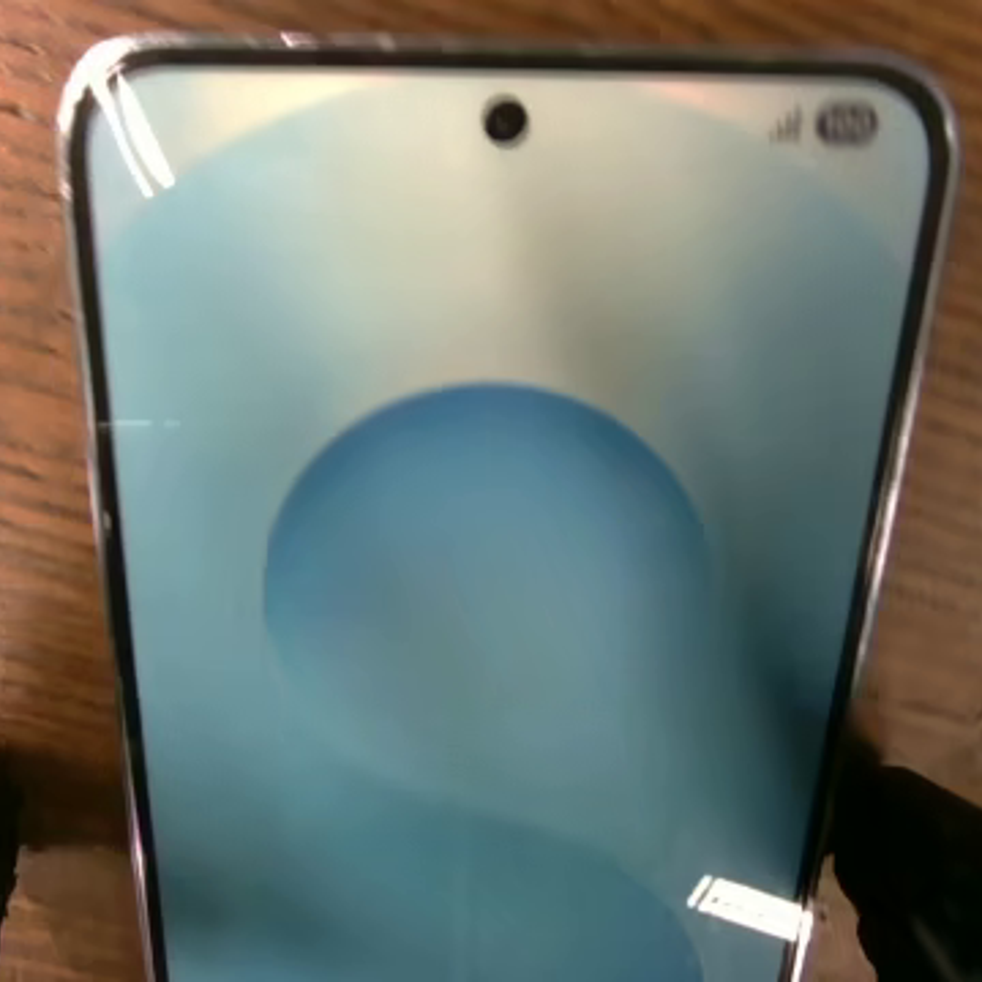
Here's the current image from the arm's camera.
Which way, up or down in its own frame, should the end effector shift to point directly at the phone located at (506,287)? up
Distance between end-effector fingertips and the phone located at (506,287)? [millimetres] ~55 millimetres
